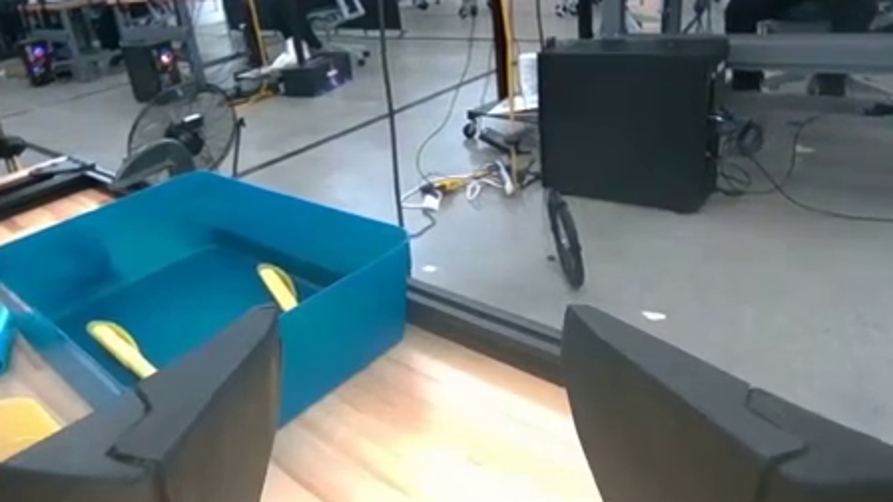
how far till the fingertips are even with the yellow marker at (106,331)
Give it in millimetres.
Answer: About 282 millimetres.
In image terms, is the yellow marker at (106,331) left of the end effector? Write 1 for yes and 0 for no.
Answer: 1
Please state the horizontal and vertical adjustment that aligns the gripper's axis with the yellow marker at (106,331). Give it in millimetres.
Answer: Left: 183 millimetres, down: 163 millimetres.
